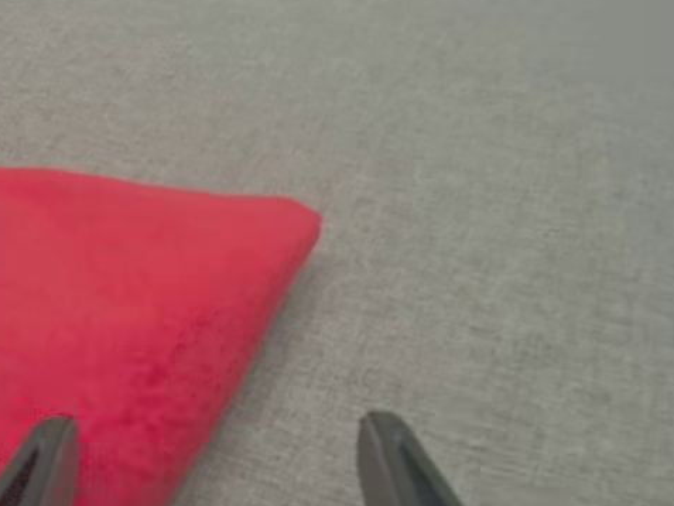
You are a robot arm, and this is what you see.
Quick one: depth of the spot at pixel (x=269, y=207) in millimetres? Answer in a sentence.
The camera is 152 mm from the spot at pixel (x=269, y=207).
The spot at pixel (x=115, y=430) closer than 51 mm to the lens?
No.
Depth of the spot at pixel (x=28, y=321) from the viewer in millimetres? Answer in a sentence.
It's about 119 mm away.
